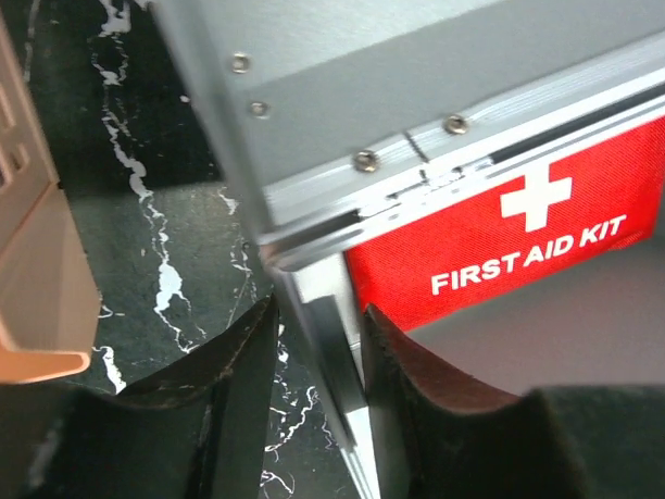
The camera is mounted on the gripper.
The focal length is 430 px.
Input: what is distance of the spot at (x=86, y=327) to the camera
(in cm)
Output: 17.3 centimetres
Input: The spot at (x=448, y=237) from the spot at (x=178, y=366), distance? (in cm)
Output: 15.9 centimetres
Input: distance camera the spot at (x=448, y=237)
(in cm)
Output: 21.4 centimetres
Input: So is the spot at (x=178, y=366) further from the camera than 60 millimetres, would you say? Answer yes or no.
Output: yes
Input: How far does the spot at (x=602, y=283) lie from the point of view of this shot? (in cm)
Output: 25.8 centimetres
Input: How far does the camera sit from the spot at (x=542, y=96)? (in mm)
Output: 92 millimetres
